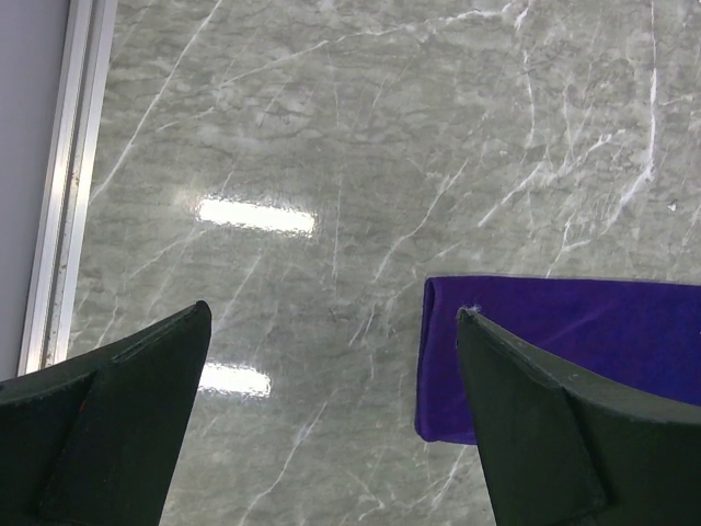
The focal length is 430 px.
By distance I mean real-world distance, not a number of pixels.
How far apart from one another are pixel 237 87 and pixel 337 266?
0.162m

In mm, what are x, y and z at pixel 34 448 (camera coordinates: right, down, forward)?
(-50, 29, 68)

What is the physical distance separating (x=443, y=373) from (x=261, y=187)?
0.701 ft

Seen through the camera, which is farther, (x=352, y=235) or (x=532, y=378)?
(x=352, y=235)

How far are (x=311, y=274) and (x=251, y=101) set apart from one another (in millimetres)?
144

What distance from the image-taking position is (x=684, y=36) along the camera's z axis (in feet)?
1.303

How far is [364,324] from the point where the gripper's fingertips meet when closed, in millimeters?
208

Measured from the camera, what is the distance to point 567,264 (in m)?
0.383

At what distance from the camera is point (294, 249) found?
343 millimetres

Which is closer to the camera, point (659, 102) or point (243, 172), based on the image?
point (243, 172)

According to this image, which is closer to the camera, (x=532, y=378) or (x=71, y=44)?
(x=532, y=378)

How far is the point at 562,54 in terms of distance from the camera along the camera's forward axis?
1.239ft

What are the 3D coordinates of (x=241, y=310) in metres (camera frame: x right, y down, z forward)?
(-0.085, 0.035, 0.338)

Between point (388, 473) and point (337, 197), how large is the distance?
0.235 metres

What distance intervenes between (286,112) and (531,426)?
309mm

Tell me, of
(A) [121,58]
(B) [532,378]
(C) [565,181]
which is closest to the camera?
(B) [532,378]

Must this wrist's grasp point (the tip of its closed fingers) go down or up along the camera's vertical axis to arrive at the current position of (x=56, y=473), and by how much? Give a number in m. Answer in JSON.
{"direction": "down", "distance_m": 0.018}

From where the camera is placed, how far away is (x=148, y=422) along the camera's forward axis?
10.5cm

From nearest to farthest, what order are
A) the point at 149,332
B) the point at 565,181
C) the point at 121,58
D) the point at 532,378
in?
the point at 532,378 < the point at 149,332 < the point at 121,58 < the point at 565,181

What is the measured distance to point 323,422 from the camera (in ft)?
1.150

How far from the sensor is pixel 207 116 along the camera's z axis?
33.1 cm

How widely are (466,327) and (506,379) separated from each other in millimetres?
37

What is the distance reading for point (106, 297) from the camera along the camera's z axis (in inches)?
12.67

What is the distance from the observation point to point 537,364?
95 mm

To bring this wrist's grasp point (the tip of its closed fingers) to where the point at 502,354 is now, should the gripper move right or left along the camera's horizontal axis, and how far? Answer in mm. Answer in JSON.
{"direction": "right", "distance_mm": 44}

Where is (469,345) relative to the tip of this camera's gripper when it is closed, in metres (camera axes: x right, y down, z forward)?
(0.044, 0.007, -0.014)

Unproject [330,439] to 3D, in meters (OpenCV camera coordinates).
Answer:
(-0.015, 0.143, 0.352)
